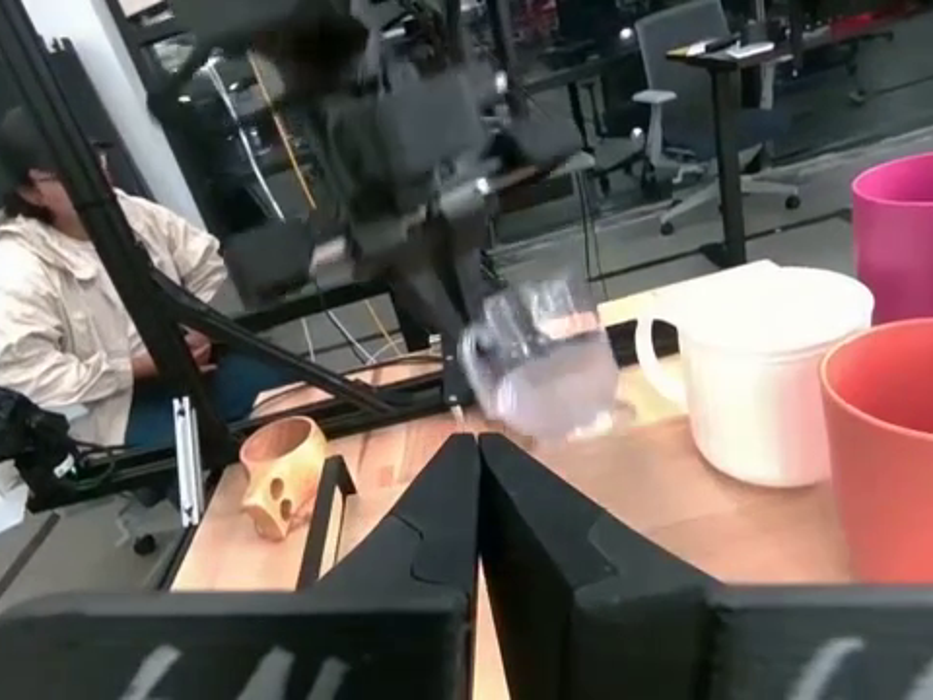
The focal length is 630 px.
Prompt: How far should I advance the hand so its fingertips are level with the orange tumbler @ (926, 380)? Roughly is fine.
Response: The remaining forward travel before the fingers are even with the orange tumbler @ (926, 380) is 13 centimetres.

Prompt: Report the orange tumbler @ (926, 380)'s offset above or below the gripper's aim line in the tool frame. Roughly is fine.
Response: The gripper's vertical error to the orange tumbler @ (926, 380), expressed in its own frame, is 4 centimetres down.

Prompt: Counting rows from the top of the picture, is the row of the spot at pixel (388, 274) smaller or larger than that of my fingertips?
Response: The row number is smaller for the spot at pixel (388, 274).

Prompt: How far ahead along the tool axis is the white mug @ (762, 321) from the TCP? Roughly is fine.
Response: Along the gripper's pointing direction, the white mug @ (762, 321) lies ahead of the fingertips by 19 centimetres.

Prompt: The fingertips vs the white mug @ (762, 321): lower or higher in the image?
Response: The fingertips are lower in the image.

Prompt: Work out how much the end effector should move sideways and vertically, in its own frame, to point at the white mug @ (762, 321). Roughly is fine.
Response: To line the gripper up with the white mug @ (762, 321) in its own frame, it should move 15 centimetres to the right and 4 centimetres down.

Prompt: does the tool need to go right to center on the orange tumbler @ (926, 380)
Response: yes

